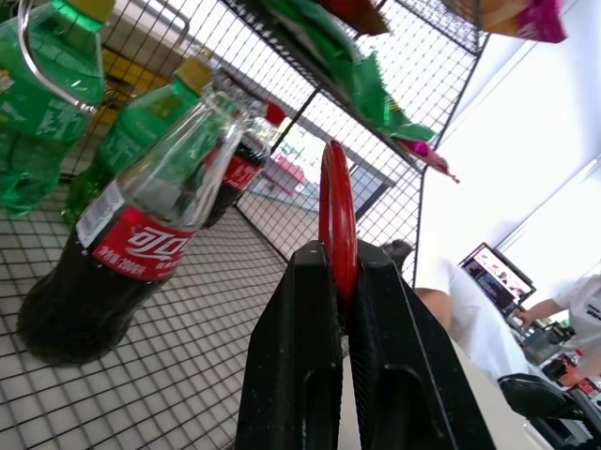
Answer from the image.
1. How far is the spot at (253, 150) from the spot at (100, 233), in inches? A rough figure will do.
approx. 9 inches
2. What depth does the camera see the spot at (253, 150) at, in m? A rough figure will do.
approx. 0.38 metres
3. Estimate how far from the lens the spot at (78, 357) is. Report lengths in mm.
approx. 211 millimetres
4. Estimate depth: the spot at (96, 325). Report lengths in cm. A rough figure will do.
approx. 20 centimetres
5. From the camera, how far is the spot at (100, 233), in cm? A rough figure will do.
approx. 18 centimetres
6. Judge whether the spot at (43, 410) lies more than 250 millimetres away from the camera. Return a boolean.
false
